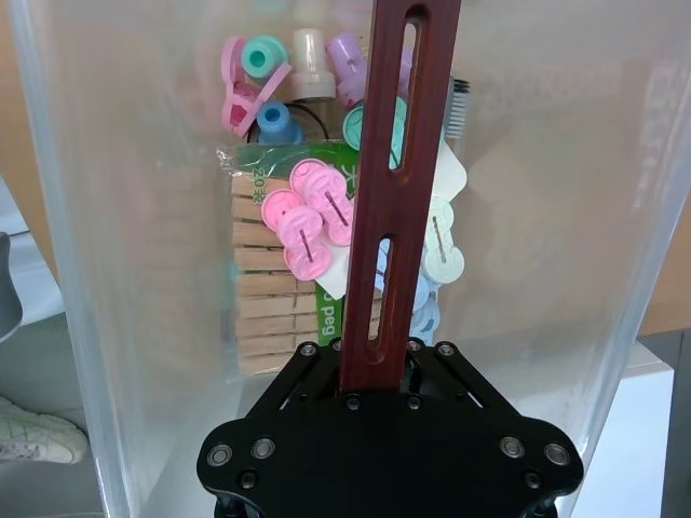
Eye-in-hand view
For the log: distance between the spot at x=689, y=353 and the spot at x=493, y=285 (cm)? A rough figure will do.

approximately 98 cm

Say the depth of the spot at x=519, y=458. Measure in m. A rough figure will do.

approximately 0.11 m

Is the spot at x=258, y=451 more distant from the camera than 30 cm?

no

